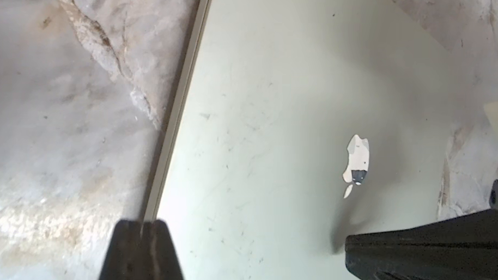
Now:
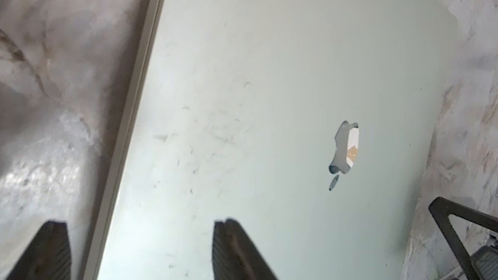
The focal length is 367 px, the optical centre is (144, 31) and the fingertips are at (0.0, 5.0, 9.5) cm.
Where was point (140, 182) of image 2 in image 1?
[188, 149]
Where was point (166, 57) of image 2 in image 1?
[209, 52]
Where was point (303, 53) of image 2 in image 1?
[316, 69]
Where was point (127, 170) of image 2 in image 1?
[178, 142]
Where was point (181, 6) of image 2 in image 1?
[221, 15]
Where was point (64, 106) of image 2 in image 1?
[133, 85]
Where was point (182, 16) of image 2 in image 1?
[222, 22]
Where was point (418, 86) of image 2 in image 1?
[424, 117]
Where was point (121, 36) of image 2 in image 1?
[175, 37]
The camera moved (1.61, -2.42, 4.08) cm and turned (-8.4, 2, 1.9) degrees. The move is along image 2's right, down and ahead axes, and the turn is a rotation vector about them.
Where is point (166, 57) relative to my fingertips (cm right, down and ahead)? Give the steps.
Match in image 1: (209, 52)
Lens distortion: small
Without the rotation = (209, 52) rotated by (8.4, -2, -1.9) degrees = (196, -4)
Parallax in y = -4 - 57 = -61 px
Pixels from centre = -4 - 31 = -35 px
Depth = (focal length × move down - pixels from centre × move ahead) / parallax = (367 × (-2.42) - (-35) × 4.08) / (-61) = (-888.14 - (-142.8)) / (-61) = -745.34 / (-61) = 12.2 cm
Right of the camera = (x - centre x) × depth / focal length = (166 - 144) × 12.2 / 367 = 0.7 cm
Down from the camera = (y - centre y) × depth / focal length = (57 - 31) × 12.2 / 367 = 0.9 cm
From the fingertips = (right, down, depth) - fingertips = (0.7, 0.9, 12.2) - (0.0, 5.0, 9.5) = (0.7, -4.1, 2.7) cm
Between the fingers? no
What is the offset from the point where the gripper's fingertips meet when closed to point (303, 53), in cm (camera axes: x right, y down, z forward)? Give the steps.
Match in image 1: (316, 69)
Lens distortion: small
Without the rotation = (316, 69) rotated by (8.4, -2, -1.9) degrees = (300, 9)
Parallax in y = 9 - 53 = -44 px
Pixels from centre = 9 - 31 = -22 px
Depth = (focal length × move down - pixels from centre × move ahead) / parallax = (367 × (-2.42) - (-22) × 4.08) / (-44) = (-888.14 - (-89.76)) / (-44) = -798.38 / (-44) = 18.1 cm
Right of the camera = (x - centre x) × depth / focal length = (303 - 144) × 18.1 / 367 = 7.8 cm
Down from the camera = (y - centre y) × depth / focal length = (53 - 31) × 18.1 / 367 = 1.1 cm
From the fingertips = (right, down, depth) - fingertips = (7.8, 1.1, 18.1) - (0.0, 5.0, 9.5) = (7.8, -3.9, 8.6) cm
Between the fingers? no
